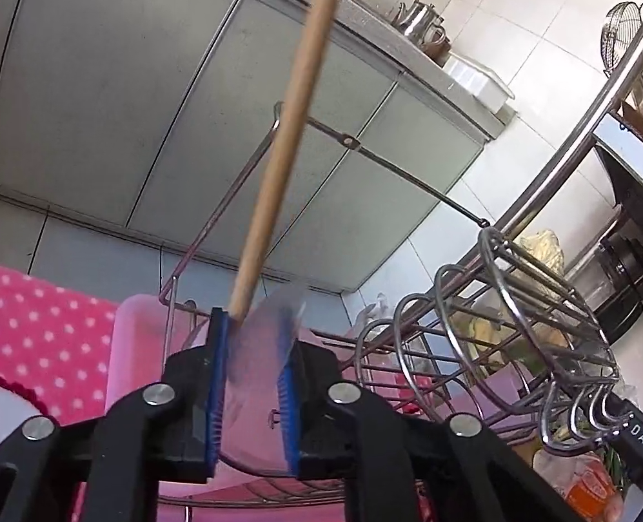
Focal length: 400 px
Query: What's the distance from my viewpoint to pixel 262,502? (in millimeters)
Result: Approx. 215 millimeters
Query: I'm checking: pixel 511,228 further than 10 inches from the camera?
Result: Yes
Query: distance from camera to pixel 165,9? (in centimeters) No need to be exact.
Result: Approx. 56 centimeters
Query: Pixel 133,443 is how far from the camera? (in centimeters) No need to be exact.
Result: Approx. 6 centimeters
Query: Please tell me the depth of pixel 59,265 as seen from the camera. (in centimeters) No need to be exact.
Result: Approx. 77 centimeters
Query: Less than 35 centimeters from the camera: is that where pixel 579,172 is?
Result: No
